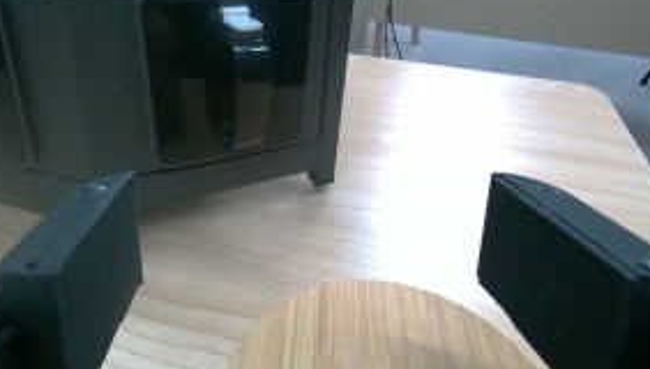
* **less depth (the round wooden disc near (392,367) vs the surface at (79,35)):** The round wooden disc near (392,367)
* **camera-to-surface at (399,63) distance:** 45.2 cm
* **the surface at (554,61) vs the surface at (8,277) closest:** The surface at (8,277)
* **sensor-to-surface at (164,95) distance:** 18.9 cm
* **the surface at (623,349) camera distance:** 7.3 cm
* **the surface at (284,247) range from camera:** 21.9 cm
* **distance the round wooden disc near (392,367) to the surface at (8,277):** 6.5 cm
